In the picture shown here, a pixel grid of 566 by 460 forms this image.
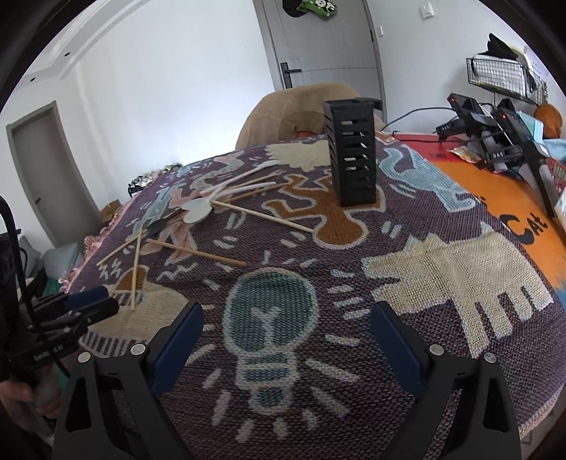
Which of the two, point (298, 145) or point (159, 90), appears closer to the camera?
point (298, 145)

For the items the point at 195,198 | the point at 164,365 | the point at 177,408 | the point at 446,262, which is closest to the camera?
the point at 164,365

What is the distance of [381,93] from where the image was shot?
1.330 metres

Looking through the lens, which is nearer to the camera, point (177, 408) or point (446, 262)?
point (177, 408)

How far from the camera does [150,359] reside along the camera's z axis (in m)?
0.061

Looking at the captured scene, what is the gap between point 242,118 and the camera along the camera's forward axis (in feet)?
5.100

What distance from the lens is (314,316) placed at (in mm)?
153

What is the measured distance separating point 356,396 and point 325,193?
0.796 feet

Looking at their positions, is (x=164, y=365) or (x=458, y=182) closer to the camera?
(x=164, y=365)

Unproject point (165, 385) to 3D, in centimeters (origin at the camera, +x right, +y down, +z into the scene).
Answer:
(-4.6, 5.4, 6.0)

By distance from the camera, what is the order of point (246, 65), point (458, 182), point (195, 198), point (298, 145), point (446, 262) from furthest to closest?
point (246, 65)
point (298, 145)
point (195, 198)
point (458, 182)
point (446, 262)

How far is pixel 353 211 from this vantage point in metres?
0.244

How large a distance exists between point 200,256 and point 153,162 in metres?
2.152

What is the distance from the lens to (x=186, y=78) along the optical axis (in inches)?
50.37

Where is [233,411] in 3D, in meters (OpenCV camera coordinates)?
(-0.034, 0.108, 0.107)

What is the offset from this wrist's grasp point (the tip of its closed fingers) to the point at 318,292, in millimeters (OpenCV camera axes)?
(24, 2, 39)

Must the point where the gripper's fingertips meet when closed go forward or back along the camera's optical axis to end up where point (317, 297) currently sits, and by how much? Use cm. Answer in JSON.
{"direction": "forward", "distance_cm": 3.5}

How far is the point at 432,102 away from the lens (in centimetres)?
76.6

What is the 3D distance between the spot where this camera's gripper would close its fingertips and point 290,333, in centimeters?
3.3

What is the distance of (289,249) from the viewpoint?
0.215m

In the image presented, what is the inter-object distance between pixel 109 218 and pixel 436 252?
9.565 ft

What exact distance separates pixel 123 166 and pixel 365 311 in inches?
102.98

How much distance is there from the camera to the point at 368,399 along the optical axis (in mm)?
99

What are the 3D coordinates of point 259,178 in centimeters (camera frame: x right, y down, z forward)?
(-4.7, -11.1, 36.1)

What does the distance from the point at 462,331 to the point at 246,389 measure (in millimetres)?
156

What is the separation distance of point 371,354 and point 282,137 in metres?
0.780

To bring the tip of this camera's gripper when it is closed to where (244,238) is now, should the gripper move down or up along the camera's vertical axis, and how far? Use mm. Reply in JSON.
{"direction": "up", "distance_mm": 42}
